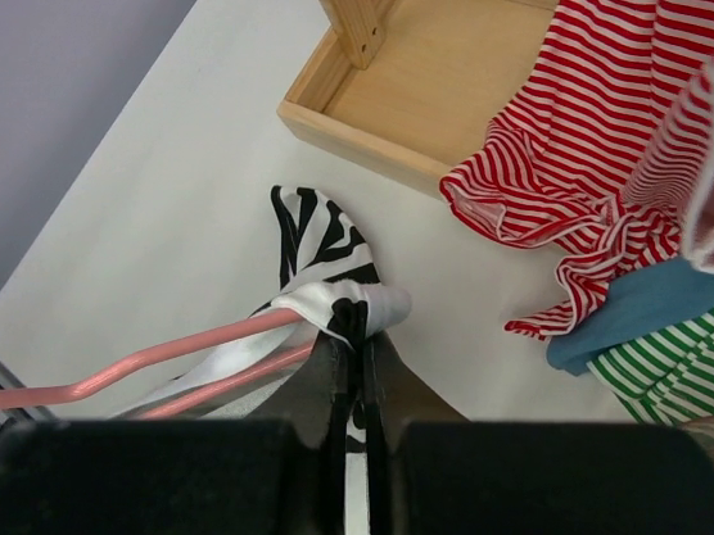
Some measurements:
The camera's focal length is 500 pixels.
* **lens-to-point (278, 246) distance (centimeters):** 51.3
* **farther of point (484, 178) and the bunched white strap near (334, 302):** point (484, 178)
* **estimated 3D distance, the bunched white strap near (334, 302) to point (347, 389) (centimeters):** 3.8
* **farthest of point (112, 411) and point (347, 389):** point (112, 411)
